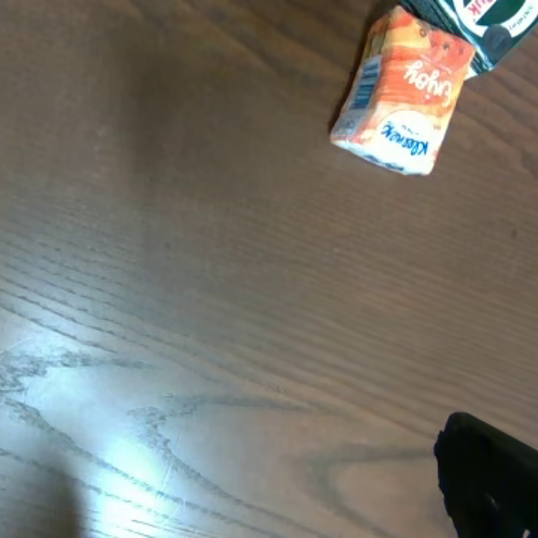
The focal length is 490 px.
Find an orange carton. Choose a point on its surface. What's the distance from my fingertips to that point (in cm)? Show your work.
Where the fingertips would meet: pixel (194, 442), depth ≈ 9.5 cm
Orange carton: pixel (392, 126), depth ≈ 25.1 cm
Ahead = object depth - fingertip depth = 25.1 - 9.5 = 15.6 cm
Right of the fingertips ≈ 10.1 cm
Down from the fingertips ≈ -10.8 cm
Total distance = √(ahead² + right² + down²) = √(15.6² + 10.1² + (-10.8)²) = 21.5 cm
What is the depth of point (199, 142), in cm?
27.0
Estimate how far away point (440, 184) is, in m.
0.30
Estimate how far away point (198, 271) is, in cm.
28.0
